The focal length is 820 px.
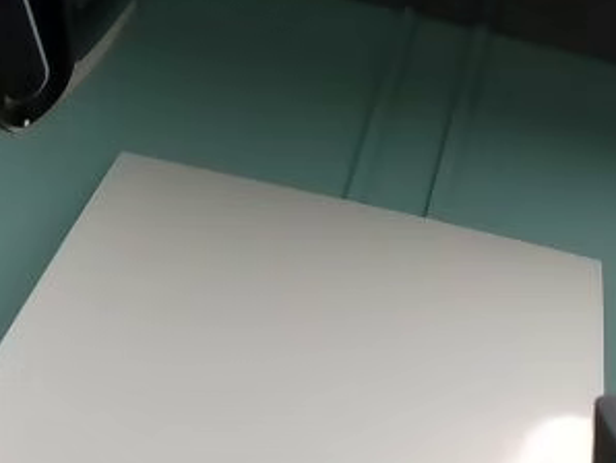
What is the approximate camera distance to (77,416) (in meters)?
1.07

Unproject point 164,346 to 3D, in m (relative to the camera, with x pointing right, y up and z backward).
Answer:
(-0.201, -0.160, -1.153)

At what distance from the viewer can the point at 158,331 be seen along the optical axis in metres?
1.17

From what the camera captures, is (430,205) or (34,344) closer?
(34,344)

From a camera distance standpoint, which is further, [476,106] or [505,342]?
[476,106]

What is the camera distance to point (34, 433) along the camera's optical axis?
1.05 meters

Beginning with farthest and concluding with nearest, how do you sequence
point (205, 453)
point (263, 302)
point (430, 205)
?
1. point (430, 205)
2. point (263, 302)
3. point (205, 453)

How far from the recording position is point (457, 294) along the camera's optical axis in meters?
1.27

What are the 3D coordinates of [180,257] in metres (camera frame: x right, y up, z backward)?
(-0.193, -0.039, -1.252)

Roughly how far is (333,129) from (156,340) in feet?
1.92

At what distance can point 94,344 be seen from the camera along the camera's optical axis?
3.751ft

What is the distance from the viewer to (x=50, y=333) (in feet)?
3.75

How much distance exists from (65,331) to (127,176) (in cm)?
30.3

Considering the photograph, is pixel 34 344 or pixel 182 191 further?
pixel 182 191

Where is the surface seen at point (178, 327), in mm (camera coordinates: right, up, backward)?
(-184, -137, -1175)

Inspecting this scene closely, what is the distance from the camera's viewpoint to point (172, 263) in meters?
1.25

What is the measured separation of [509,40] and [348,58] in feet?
1.21

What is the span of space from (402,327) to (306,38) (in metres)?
0.72

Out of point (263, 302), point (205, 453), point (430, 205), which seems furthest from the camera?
point (430, 205)

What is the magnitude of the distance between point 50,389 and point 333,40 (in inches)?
36.76

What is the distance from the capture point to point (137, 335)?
115.8 cm

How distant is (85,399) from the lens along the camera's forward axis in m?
1.09

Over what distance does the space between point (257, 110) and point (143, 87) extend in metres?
0.22
